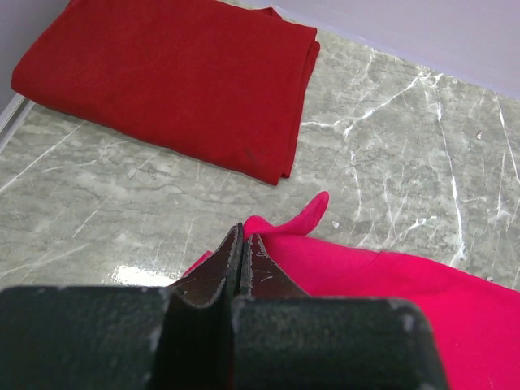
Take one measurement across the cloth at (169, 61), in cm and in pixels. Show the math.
True size ≈ 26.7 cm
Edge pixels: (54, 22), (302, 106)
Size in the image = √((302 − 54)² + (106 − 22)²) = 262 px
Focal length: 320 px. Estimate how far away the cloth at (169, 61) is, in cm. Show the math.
Distance from the camera = focal length × true size ÷ size in the image = 320 × 26.7 ÷ 262 = 32.6 cm
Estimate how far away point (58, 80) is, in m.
0.29
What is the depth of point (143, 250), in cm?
28.0
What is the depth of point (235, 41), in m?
0.36
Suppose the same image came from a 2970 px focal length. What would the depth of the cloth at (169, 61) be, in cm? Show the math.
Distance from the camera = focal length × true size ÷ size in the image = 2970 × 26.7 ÷ 262 = 302.7 cm
